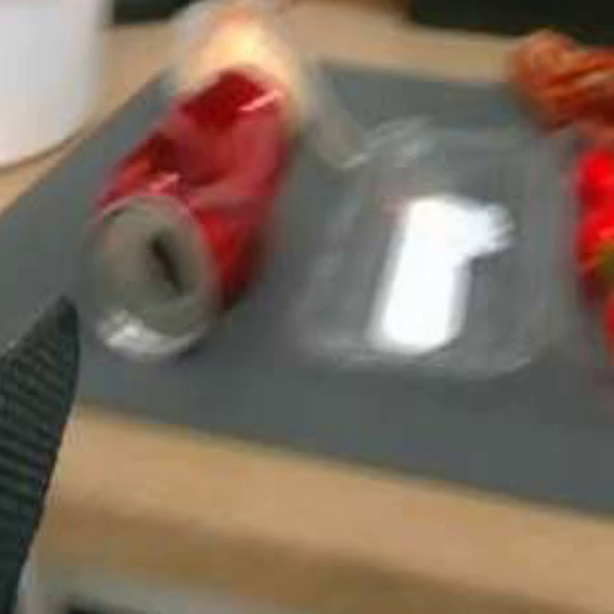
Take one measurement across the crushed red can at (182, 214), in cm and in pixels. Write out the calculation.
Physical size ≈ 12.7 cm
Edges: (140, 357), (226, 70)
Size in pixels = √((226 - 140)² + (357 - 70)²) = 300 px
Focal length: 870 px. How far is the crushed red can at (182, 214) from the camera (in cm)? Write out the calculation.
Depth = focal length × physical size / size in pixels = 870 × 12.7 / 300 = 36.8 cm
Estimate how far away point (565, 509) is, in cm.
29.4
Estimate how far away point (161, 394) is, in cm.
33.3
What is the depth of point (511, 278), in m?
0.406
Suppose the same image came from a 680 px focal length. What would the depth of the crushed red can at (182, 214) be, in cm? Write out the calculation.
Depth = focal length × physical size / size in pixels = 680 × 12.7 / 300 = 28.8 cm
